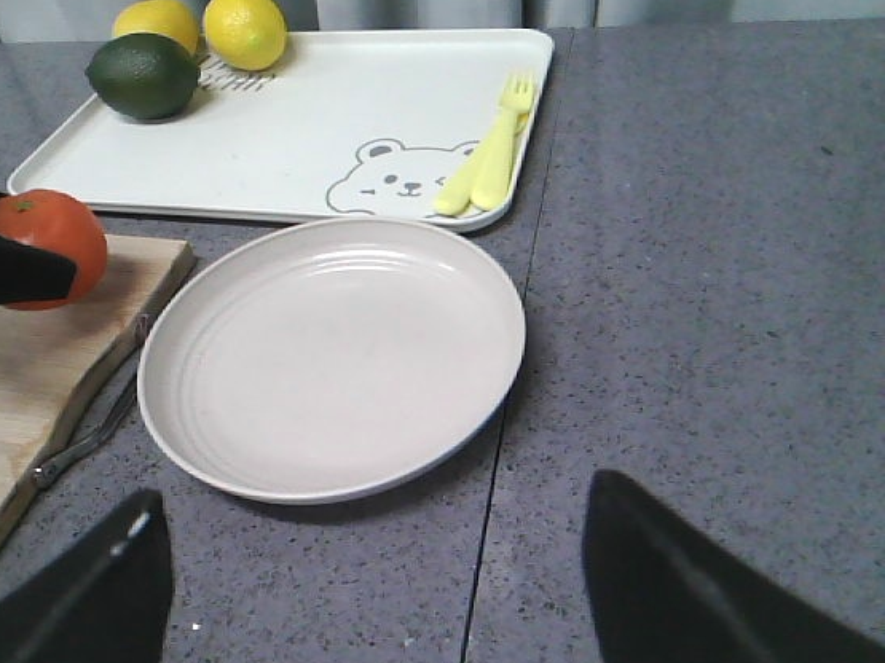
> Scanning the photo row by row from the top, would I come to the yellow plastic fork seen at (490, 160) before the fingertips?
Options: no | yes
yes
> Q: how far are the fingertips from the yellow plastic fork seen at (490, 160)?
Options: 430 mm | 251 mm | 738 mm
430 mm
